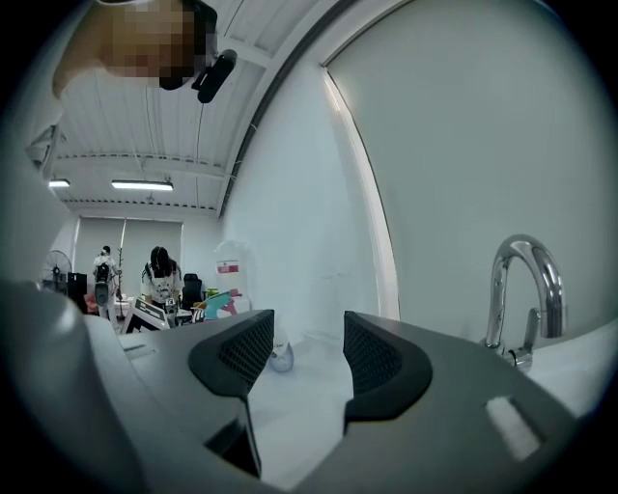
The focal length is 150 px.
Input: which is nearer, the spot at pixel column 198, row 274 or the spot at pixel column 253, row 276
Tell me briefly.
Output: Should be the spot at pixel column 253, row 276.
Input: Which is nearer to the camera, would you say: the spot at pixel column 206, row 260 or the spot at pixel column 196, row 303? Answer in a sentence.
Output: That would be the spot at pixel column 196, row 303.
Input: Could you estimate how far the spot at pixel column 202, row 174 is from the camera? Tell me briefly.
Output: Approximately 1.90 m.
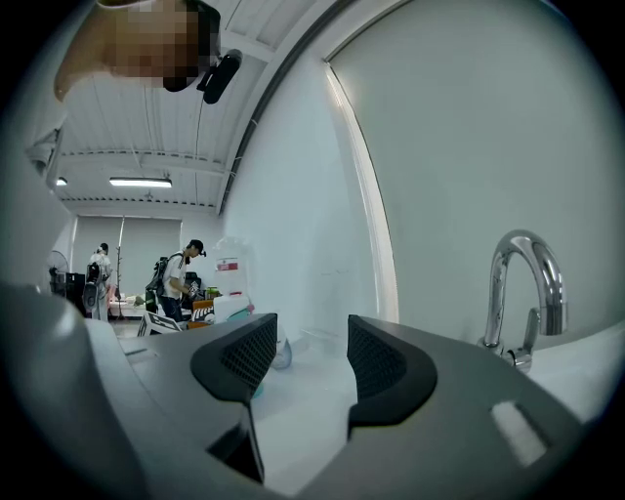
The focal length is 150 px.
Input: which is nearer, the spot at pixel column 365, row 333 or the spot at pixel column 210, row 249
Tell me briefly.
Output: Should be the spot at pixel column 365, row 333.
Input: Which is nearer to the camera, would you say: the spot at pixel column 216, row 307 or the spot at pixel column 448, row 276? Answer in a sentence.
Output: That would be the spot at pixel column 448, row 276.
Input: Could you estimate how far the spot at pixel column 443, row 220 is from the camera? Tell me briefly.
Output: Approximately 0.33 m.
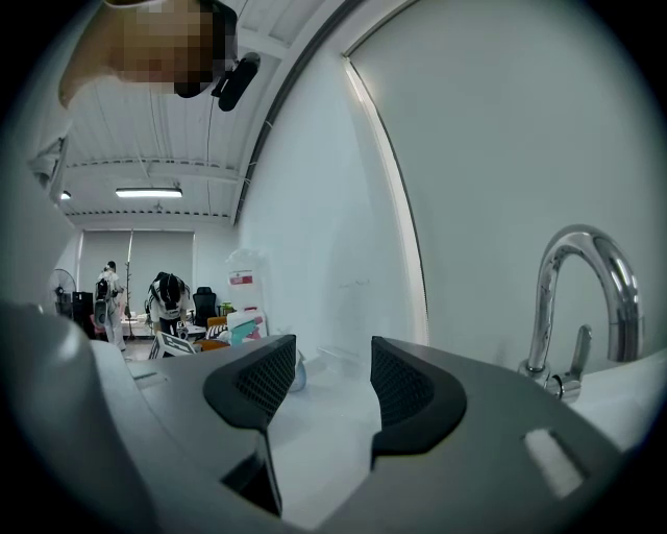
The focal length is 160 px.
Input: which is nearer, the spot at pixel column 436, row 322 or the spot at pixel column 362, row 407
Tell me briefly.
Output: Should be the spot at pixel column 362, row 407.
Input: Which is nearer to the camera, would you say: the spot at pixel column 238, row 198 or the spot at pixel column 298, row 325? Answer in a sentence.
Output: That would be the spot at pixel column 298, row 325.
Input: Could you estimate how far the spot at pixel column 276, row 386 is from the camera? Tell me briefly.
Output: Approximately 0.07 m.
